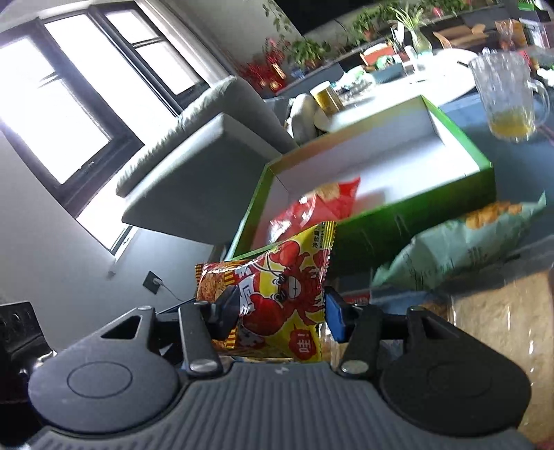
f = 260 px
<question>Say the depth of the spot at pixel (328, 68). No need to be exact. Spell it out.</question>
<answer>one thousand nine hundred twenty-two millimetres</answer>
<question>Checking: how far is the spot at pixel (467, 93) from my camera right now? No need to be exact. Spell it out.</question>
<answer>four hundred eighty-nine millimetres</answer>
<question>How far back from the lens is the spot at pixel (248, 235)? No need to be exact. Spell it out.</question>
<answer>three hundred sixteen millimetres</answer>
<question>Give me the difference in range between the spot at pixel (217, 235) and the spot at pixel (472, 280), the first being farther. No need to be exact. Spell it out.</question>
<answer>eight hundred fifty-three millimetres</answer>
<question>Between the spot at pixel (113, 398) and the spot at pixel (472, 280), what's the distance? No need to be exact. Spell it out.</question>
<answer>one hundred eighty-six millimetres</answer>
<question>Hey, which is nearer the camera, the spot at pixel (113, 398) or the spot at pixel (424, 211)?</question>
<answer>the spot at pixel (113, 398)</answer>
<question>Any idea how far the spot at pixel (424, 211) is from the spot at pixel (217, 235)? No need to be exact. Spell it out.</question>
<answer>eight hundred seventy-six millimetres</answer>
